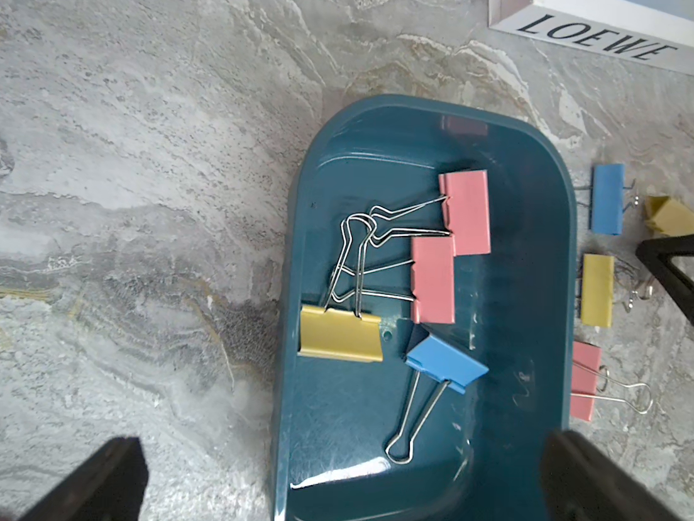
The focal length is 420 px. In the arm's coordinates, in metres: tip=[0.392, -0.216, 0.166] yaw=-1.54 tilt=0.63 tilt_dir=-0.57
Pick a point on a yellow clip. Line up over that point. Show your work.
Yellow clip: pixel (338, 335)
Going straight down, the gripper lands at: (240, 317)
Gap right in the image ≈ 0.053 m
Gap up in the image ≈ -0.011 m
Image right, in the arm's axes = (cos(yaw), sin(yaw)) = (cos(-1.54), sin(-1.54)) = (0.031, -1.000)
Image up, in the arm's axes = (-sin(yaw), cos(yaw)) = (1.000, 0.031)
Move = gap right · image right + gap up · image up = 0.053 · (0.031, -1.000) + (-0.011) · (1.000, 0.031) = (-0.009, -0.053) m
New position = tip + move = (0.392, -0.216) + (-0.009, -0.053) = (0.383, -0.269) m
Distance to move = √((-0.009)² + (-0.053)²) = 0.054 m
Lined up to begin with (within 0.02 m)? 0.054 ≥ 0.02, so no
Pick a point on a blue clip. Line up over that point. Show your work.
Blue clip: pixel (611, 172)
Going straight down, the gripper lands at: (240, 317)
Gap right in the image ≈ 0.274 m
Gap up in the image ≈ 0.085 m
Image right, in the arm's axes = (cos(yaw), sin(yaw)) = (cos(-1.54), sin(-1.54)) = (0.031, -1.000)
Image up, in the arm's axes = (-sin(yaw), cos(yaw)) = (1.000, 0.031)
Move = gap right · image right + gap up · image up = 0.274 · (0.031, -1.000) + 0.085 · (1.000, 0.031) = (0.093, -0.271) m
New position = tip + move = (0.392, -0.216) + (0.093, -0.271) = (0.485, -0.487) m
Distance to move = √(0.093² + (-0.271)²) = 0.287 m
Lined up to begin with (within 0.02 m)? 0.287 ≥ 0.02, so no
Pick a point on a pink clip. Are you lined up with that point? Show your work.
Pink clip: pixel (464, 185)
Going straight down, the gripper lands at: (240, 317)
Gap right in the image ≈ 0.133 m
Gap up in the image ≈ 0.070 m
Image right, in the arm's axes = (cos(yaw), sin(yaw)) = (cos(-1.54), sin(-1.54)) = (0.031, -1.000)
Image up, in the arm's axes = (-sin(yaw), cos(yaw)) = (1.000, 0.031)
Move = gap right · image right + gap up · image up = 0.133 · (0.031, -1.000) + 0.070 · (1.000, 0.031) = (0.074, -0.131) m
New position = tip + move = (0.392, -0.216) + (0.074, -0.131) = (0.466, -0.347) m
Distance to move = √(0.074² + (-0.131)²) = 0.150 m
Lined up (within 0.02 m)? 0.150 ≥ 0.02, so no
